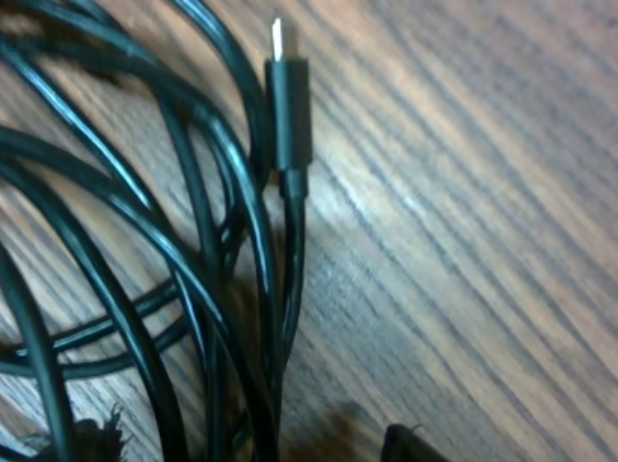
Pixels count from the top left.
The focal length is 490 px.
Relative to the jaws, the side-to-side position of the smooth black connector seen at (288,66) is 8 mm to the right.
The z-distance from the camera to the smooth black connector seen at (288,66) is 108 mm.
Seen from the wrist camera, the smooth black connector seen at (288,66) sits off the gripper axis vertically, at 67 mm up.
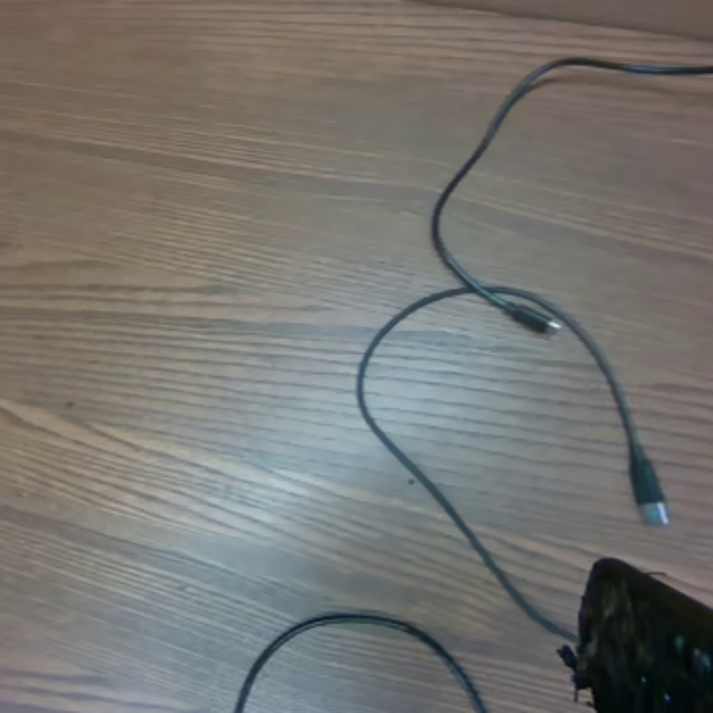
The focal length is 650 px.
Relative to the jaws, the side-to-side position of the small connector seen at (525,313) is 171 mm to the right.
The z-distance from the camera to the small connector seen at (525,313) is 437 mm.
